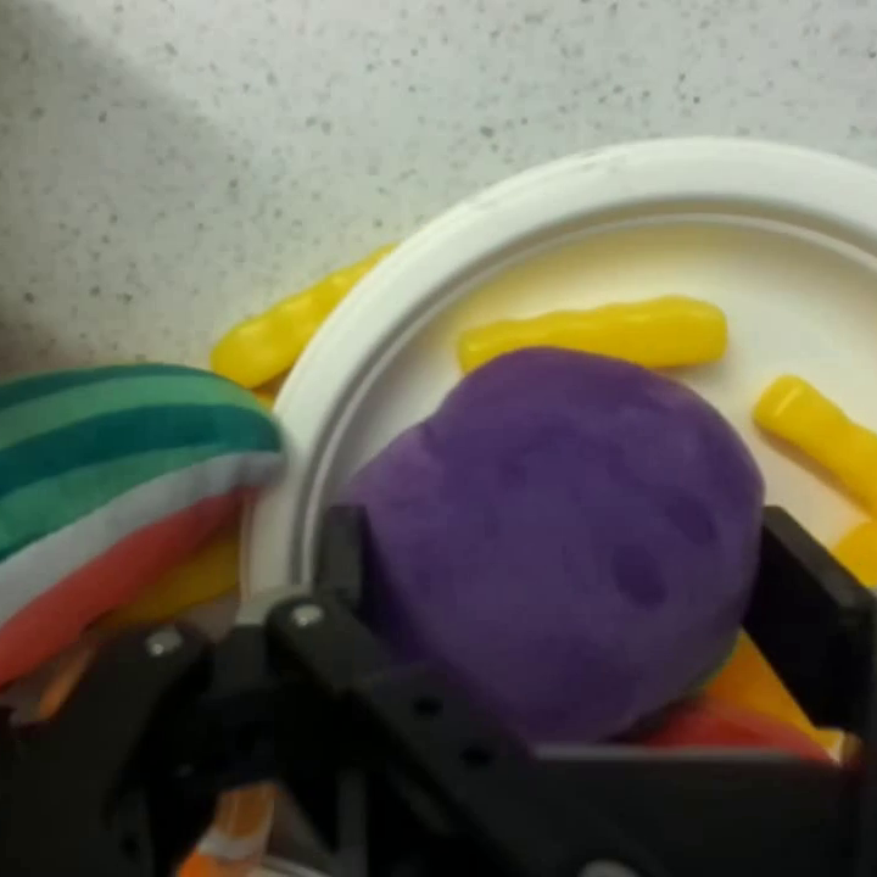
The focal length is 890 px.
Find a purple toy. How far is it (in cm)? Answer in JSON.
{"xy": [563, 501], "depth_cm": 14.1}
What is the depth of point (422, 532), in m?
0.146
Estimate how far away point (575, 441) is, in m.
0.144
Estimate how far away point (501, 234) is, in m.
0.164
